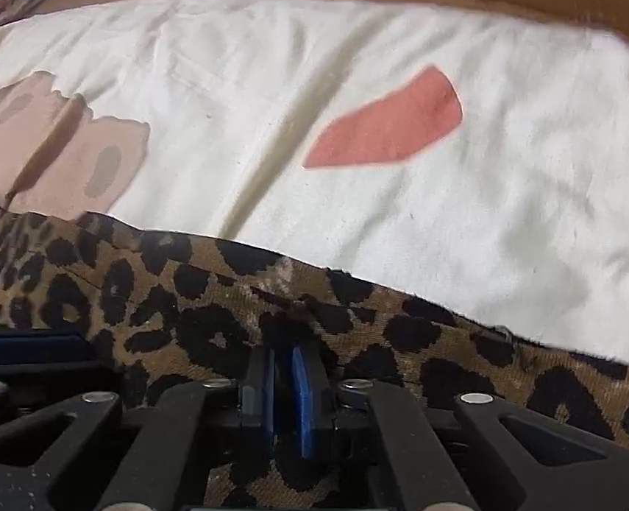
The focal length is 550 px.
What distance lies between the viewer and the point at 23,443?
0.07 metres

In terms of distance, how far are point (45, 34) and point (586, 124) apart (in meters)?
0.43

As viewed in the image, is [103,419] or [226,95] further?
[226,95]

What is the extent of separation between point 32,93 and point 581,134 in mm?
359

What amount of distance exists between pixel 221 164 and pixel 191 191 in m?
0.02

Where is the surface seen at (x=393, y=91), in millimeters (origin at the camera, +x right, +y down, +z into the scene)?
(39, -80, 259)

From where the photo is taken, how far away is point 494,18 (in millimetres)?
271

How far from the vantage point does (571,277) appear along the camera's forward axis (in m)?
0.18

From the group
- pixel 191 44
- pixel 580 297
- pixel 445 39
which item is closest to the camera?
pixel 580 297

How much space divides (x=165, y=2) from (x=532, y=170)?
0.31m

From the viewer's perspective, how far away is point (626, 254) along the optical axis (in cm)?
17.5

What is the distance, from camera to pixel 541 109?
8.77 inches

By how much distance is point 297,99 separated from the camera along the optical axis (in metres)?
0.27

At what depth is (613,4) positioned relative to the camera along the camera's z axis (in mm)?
245

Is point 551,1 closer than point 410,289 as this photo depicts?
No

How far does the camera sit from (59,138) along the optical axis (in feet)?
1.02

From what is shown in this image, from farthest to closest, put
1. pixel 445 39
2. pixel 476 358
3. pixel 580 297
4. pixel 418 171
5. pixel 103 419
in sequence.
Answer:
pixel 445 39, pixel 418 171, pixel 580 297, pixel 476 358, pixel 103 419

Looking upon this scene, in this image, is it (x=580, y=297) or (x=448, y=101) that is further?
(x=448, y=101)

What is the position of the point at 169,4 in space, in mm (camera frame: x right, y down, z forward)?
(-111, -192, 378)

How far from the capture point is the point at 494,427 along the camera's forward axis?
80 mm

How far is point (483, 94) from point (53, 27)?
14.85 inches

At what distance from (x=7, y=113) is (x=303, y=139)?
24.1cm

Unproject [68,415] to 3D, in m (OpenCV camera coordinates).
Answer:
(-0.040, 0.026, 0.080)
